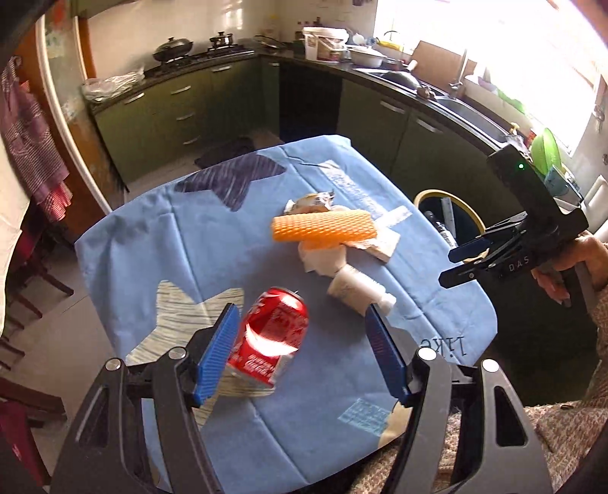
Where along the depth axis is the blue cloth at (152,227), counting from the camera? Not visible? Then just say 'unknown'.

366 millimetres

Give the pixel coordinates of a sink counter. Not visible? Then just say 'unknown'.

(455,102)

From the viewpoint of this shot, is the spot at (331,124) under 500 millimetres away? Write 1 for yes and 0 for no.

0

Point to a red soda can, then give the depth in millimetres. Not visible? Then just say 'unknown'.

(271,334), 236 millimetres

